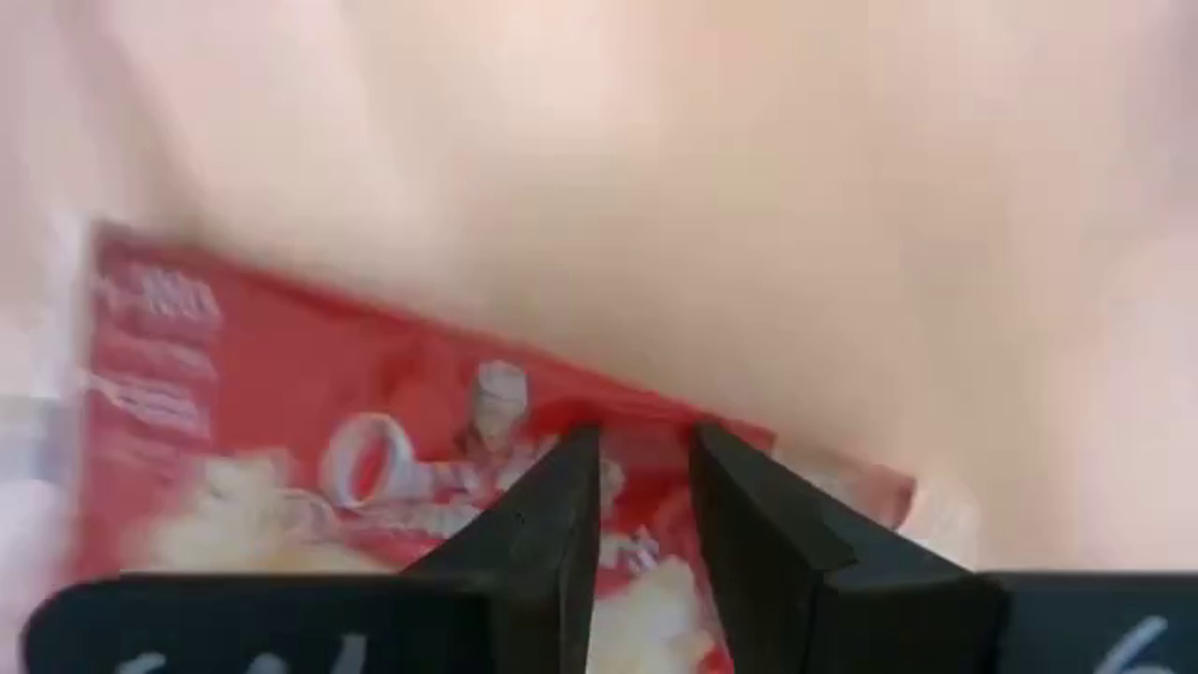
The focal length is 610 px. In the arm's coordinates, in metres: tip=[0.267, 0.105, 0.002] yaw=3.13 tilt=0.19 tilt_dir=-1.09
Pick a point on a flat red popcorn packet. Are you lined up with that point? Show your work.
Flat red popcorn packet: at (356, 468)
Going straight down, the gripper lands at: (652, 441)
Offset right in the picture ≈ -0.052 m
Offset up in the picture ≈ -0.005 m
Picture right, in the arm's axes = (cos(yaw), sin(yaw)) = (cos(3.13), sin(3.13)) = (-1.000, 0.012)
Picture up, in the arm's axes = (-sin(yaw), cos(yaw)) = (-0.012, -1.000)
Move = offset right · picture right + offset up · picture up = -0.052 · (-1.000, 0.012) + (-0.005) · (-0.012, -1.000) = (0.052, 0.004) m
Target = tip + move = (0.267, 0.105) + (0.052, 0.004) = (0.319, 0.109) m
Distance to move = √(0.052² + 0.004²) = 0.052 m
Lined up (within 0.02 m)? 0.052 ≥ 0.02, so no
